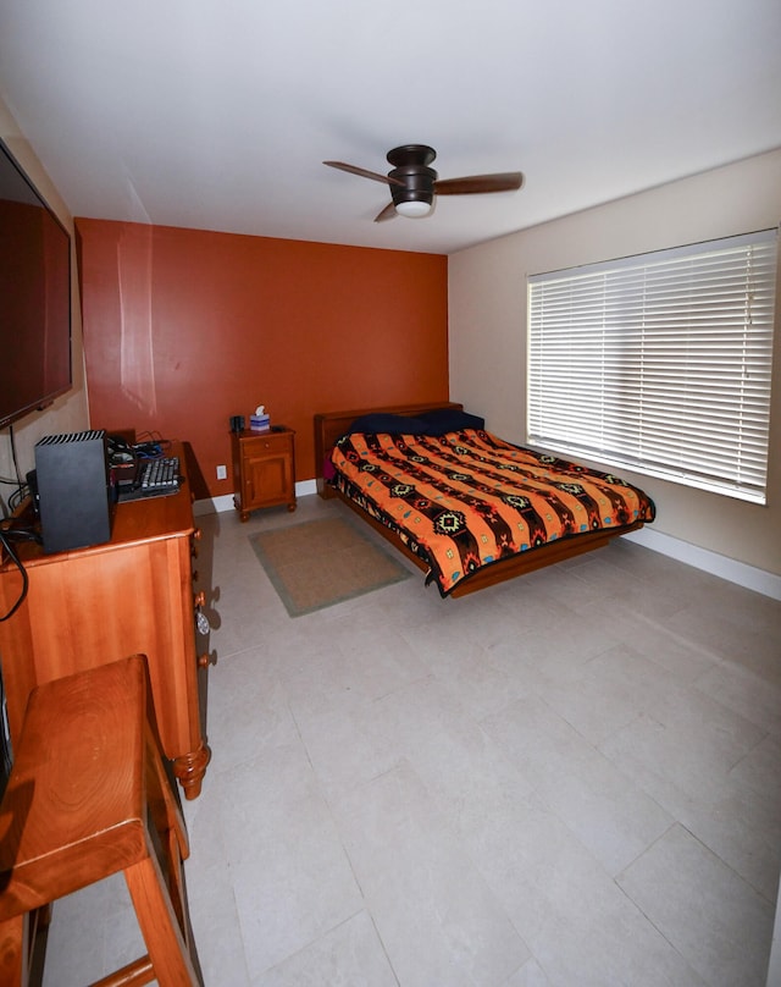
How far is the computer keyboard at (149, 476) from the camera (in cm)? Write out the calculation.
Opposite edges: (117, 487), (182, 477)
True size ≈ 26.1 cm
Size in the image = √((182 − 117)² + (487 − 477)²) = 66 px
Focal length ≈ 490 px
Distance from the camera = focal length × true size / size in the image = 490 × 26.1 / 66 = 193.8 cm
